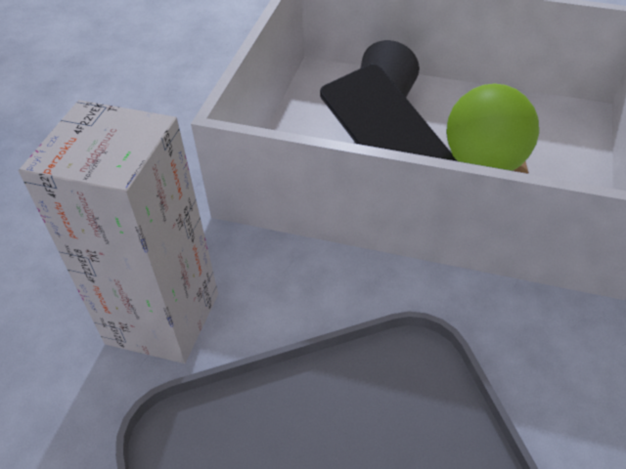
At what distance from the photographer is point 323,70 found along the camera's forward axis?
83.1cm

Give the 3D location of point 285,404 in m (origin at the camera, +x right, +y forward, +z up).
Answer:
(-0.022, 0.532, -0.135)

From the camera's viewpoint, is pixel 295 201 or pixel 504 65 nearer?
pixel 295 201

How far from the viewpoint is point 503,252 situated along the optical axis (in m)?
0.590

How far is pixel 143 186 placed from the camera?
43.0 cm

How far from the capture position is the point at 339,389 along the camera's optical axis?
1.767ft

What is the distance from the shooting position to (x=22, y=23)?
92.6 centimetres

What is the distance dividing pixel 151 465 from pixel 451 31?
0.561 m

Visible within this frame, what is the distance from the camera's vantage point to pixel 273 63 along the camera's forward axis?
73.7 centimetres

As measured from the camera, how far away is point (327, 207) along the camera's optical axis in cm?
61.3

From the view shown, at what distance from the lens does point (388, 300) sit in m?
0.599

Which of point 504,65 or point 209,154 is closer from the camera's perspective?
point 209,154

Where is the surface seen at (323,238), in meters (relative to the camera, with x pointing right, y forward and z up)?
(0.010, 0.648, -0.004)

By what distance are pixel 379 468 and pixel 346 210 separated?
0.228 meters

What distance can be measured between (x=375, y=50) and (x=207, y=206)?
25.9 centimetres

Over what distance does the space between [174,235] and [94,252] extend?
56mm

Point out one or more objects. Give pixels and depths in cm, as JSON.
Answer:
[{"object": "phone", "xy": [380, 114], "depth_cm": 68.0}, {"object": "box", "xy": [126, 226], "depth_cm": 43.7}]

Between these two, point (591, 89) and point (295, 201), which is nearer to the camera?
point (295, 201)
